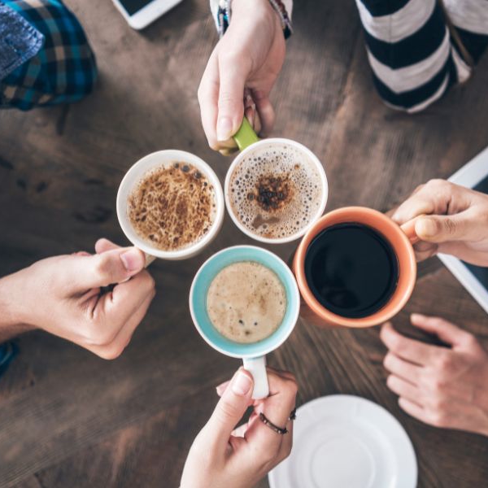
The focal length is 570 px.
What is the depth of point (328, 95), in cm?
61.9
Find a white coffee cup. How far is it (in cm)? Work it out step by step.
Position in the image: (256, 150)
Opposite edges: (243, 119), (302, 235)
Size in pixels = √((302 − 243)² + (235 − 119)²) = 130 px
Actual size ≈ 10.4 cm
Distance = focal length × actual size ÷ size in pixels = 570 × 10.4 ÷ 130 = 45.6 cm
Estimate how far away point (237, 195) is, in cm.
47.2
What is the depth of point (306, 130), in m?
0.61
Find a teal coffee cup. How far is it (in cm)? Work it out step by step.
Position in the image: (240, 348)
Opposite edges: (232, 247), (263, 397)
Size in pixels = √((263 − 232)² + (397 − 247)²) = 153 px
Actual size ≈ 12.5 cm
Distance = focal length × actual size ÷ size in pixels = 570 × 12.5 ÷ 153 = 46.6 cm
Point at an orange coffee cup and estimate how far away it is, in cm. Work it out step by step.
Position in the image: (396, 246)
Opposite edges: (305, 319), (398, 226)
Size in pixels = √((398 − 305)² + (319 − 226)²) = 132 px
Actual size ≈ 10.1 cm
Distance = focal length × actual size ÷ size in pixels = 570 × 10.1 ÷ 132 = 43.6 cm
